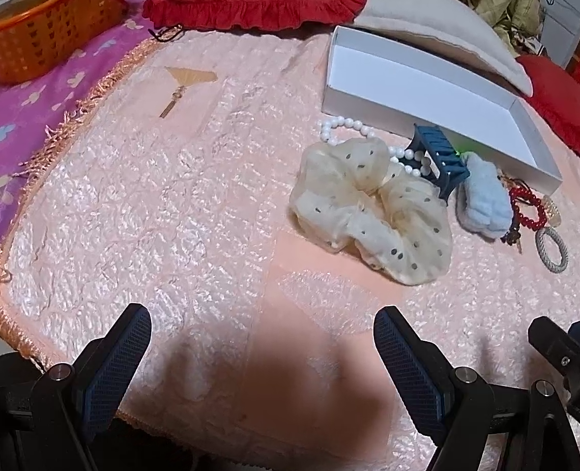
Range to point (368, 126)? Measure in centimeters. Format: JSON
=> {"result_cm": 30.9}
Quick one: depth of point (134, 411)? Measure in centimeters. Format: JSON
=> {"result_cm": 14.3}
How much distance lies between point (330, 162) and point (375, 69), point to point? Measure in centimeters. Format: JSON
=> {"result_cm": 25.9}
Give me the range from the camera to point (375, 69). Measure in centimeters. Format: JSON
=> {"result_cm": 38.6}
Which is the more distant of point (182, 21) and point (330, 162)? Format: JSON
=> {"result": "point (182, 21)"}
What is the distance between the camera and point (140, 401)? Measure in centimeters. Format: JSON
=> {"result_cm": 14.7}
